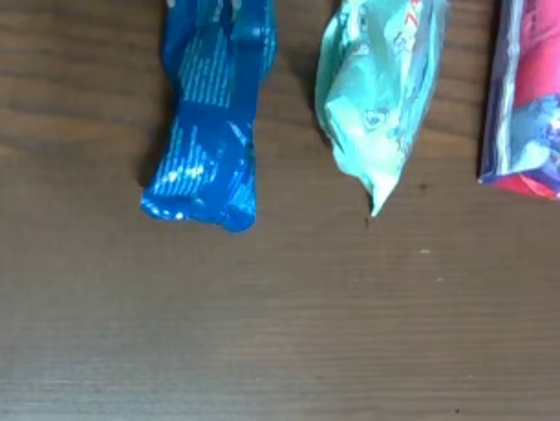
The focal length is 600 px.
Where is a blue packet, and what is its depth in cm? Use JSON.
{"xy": [220, 43], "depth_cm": 27.4}
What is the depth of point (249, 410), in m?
0.315
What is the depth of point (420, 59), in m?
0.285
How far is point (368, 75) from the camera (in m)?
0.269
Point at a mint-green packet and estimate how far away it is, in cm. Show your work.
Position in the image: (387, 28)
Opposite edges: (316, 78), (430, 97)
Apparent span = √((430 - 316)² + (97 - 78)²) = 116 px
Actual span ≈ 5.7 cm
Distance from the camera = focal length × actual span / apparent span = 600 × 5.7 / 116 = 29.5 cm
